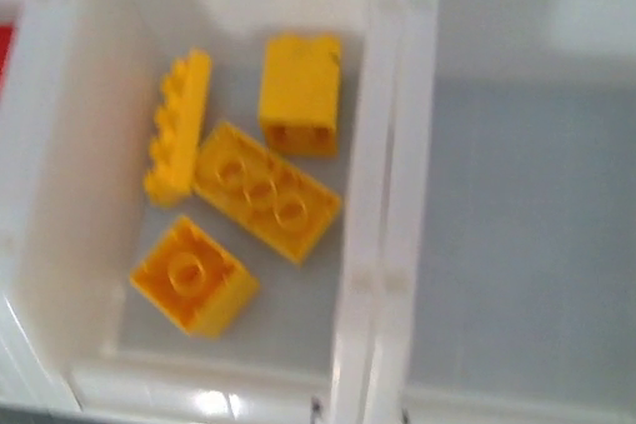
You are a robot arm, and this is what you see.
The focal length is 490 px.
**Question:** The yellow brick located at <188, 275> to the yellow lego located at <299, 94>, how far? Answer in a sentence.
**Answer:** It's about 8.6 cm.

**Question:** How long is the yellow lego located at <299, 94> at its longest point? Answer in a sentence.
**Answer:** I make the yellow lego located at <299, 94> about 4.9 cm.

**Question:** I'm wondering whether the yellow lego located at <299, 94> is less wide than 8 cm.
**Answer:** Yes

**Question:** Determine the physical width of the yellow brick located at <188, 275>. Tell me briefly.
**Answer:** About 3.1 cm, judging by the image.

